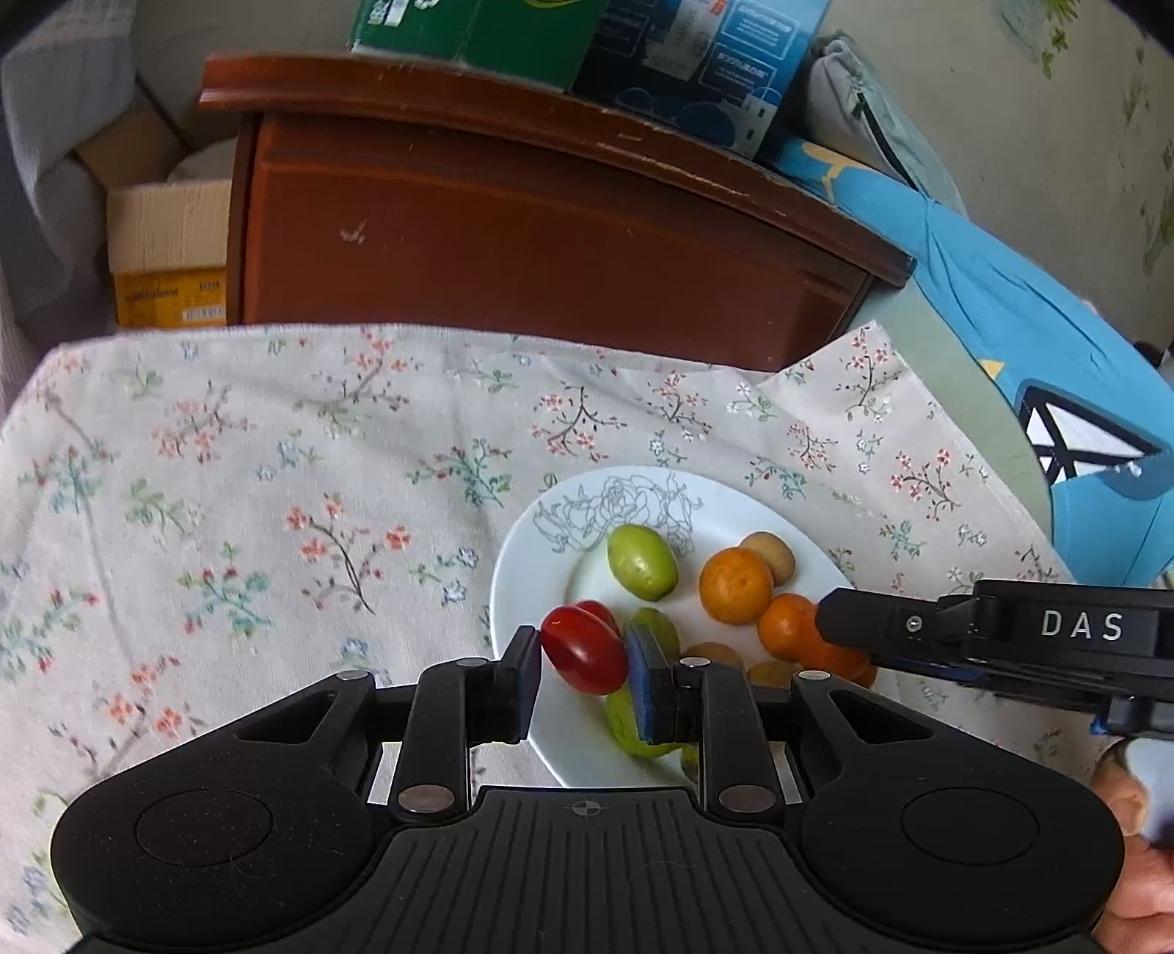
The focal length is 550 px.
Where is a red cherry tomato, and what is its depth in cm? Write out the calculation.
Location: (580, 647)
Opposite edges: (558, 671), (609, 629)
Apparent span = √((609 - 558)² + (671 - 629)²) = 66 px
Real span ≈ 1.9 cm
Depth = focal length × real span / apparent span = 550 × 1.9 / 66 = 15.8 cm
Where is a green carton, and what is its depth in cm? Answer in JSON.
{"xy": [540, 41], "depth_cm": 18.9}
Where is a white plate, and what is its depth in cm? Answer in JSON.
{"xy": [552, 561], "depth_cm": 22.5}
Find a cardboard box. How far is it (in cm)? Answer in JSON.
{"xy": [165, 233], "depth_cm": 28.2}
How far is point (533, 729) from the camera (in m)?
0.166
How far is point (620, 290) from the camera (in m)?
0.332
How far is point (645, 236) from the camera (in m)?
0.303
